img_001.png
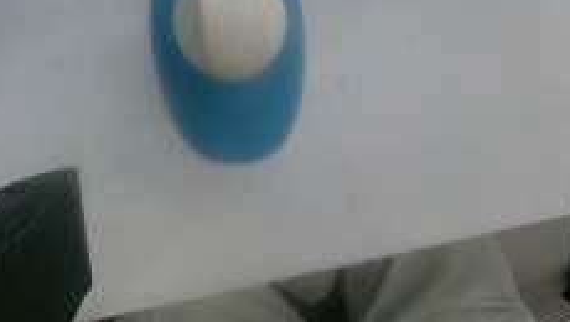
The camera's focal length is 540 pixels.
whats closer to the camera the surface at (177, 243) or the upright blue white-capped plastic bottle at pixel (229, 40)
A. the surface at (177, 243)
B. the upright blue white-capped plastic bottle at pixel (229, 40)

B

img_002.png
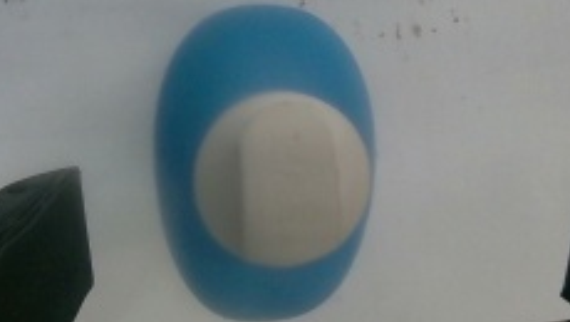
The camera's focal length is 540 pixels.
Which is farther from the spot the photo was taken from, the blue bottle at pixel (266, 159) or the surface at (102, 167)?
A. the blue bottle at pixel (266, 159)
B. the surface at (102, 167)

B

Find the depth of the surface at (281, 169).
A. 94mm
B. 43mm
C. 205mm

A

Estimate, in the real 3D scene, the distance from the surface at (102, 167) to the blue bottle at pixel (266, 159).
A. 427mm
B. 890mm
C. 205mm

C

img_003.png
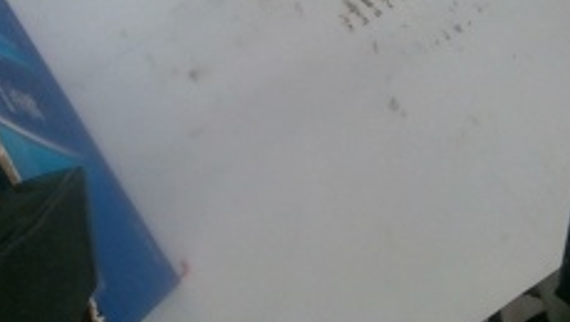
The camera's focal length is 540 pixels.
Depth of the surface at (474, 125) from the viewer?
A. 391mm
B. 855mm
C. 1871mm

A

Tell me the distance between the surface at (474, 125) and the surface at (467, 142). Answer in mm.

14mm.

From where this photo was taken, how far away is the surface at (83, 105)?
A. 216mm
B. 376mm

B

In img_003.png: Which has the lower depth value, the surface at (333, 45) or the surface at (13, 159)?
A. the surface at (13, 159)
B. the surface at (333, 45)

A

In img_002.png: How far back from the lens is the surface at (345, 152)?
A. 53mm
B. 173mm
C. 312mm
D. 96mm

D

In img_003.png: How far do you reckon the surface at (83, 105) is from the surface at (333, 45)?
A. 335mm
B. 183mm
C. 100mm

B

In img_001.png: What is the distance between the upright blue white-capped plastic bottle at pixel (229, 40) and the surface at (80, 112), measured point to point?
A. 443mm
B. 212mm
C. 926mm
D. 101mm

B

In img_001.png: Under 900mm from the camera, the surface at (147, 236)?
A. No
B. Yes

B

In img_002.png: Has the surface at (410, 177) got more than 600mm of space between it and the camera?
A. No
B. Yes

A

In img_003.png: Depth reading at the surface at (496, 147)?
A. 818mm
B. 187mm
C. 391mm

C

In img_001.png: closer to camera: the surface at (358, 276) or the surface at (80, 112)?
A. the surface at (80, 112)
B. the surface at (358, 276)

A

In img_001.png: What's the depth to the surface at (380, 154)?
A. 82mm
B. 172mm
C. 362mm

C

